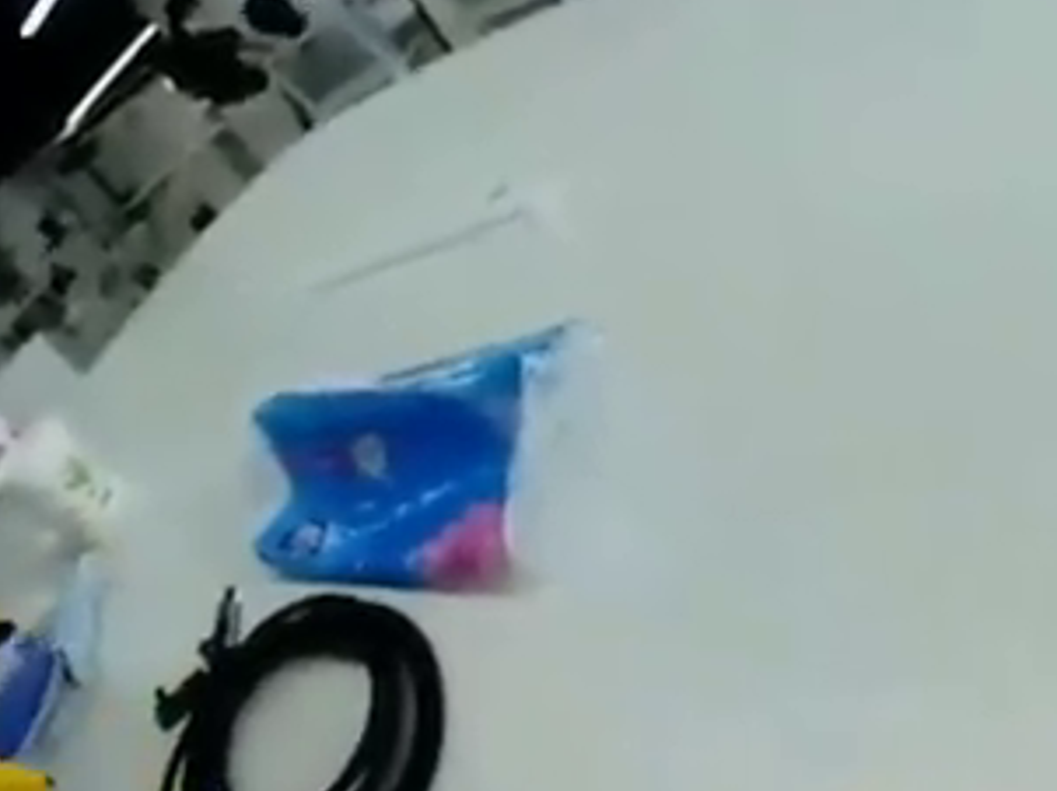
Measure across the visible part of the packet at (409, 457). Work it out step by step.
Physical size ≈ 7.8 cm
Edge pixels: (409, 372), (409, 589)
Size in pixels = 589 − 372 = 217 px
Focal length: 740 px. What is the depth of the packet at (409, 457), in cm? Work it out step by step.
Depth = focal length × physical size ÷ size in pixels = 740 × 7.8 ÷ 217 = 26.6 cm
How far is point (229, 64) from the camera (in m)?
3.086
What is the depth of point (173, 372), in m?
0.590
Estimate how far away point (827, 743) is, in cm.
14.0
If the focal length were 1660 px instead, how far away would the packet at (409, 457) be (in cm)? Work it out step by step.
Depth = focal length × physical size ÷ size in pixels = 1660 × 7.8 ÷ 217 = 59.7 cm
